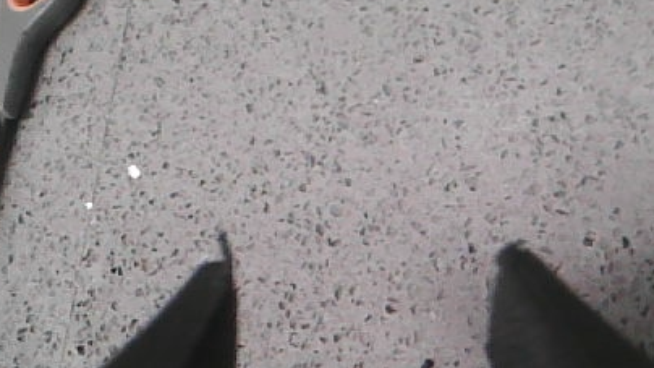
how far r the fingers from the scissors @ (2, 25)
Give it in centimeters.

From the end effector fingertips to the scissors @ (2, 25) it is 22.6 cm.

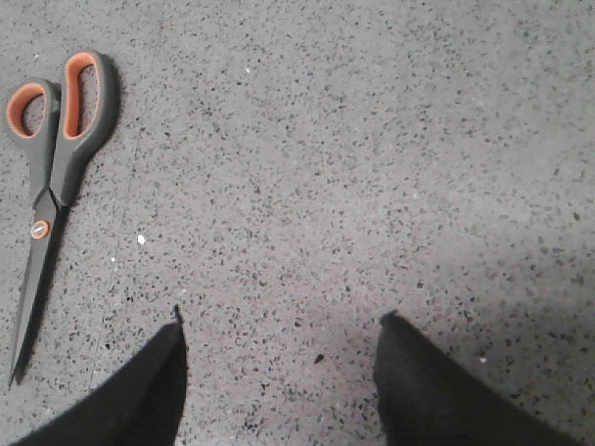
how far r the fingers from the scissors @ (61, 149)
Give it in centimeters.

From the end effector fingertips to the scissors @ (61, 149) it is 22.3 cm.

